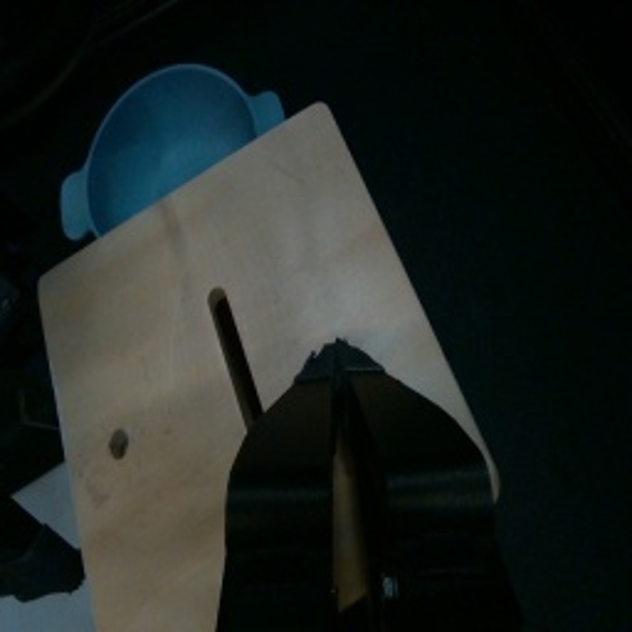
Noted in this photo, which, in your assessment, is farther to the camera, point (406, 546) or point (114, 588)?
point (114, 588)

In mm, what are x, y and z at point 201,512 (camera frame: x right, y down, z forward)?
(-42, 54, 140)

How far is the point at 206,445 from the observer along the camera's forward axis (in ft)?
0.48

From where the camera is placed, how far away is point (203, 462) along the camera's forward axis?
0.474 ft

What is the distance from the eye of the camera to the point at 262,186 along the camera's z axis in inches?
6.66

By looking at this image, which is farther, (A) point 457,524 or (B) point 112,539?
(B) point 112,539

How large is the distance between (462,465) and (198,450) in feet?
0.34

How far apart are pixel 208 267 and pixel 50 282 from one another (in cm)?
7.2

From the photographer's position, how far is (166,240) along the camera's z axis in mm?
167

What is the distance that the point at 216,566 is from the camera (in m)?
0.14

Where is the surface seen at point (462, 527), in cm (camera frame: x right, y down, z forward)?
(2.7, 3.0, 7.2)

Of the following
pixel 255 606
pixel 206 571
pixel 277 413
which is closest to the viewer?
pixel 255 606

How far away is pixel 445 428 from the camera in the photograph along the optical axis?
3.40 inches

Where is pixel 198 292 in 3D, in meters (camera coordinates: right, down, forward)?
(-0.049, -0.007, 0.160)

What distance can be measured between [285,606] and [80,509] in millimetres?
117

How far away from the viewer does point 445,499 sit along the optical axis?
0.07m

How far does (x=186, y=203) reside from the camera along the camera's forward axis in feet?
0.56

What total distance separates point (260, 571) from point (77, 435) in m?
0.12

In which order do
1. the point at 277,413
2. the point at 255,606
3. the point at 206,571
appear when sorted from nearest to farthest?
the point at 255,606 < the point at 277,413 < the point at 206,571

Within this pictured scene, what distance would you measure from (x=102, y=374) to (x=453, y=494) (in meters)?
0.14

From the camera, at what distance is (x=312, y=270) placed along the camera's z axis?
0.518 ft

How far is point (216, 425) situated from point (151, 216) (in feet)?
0.25
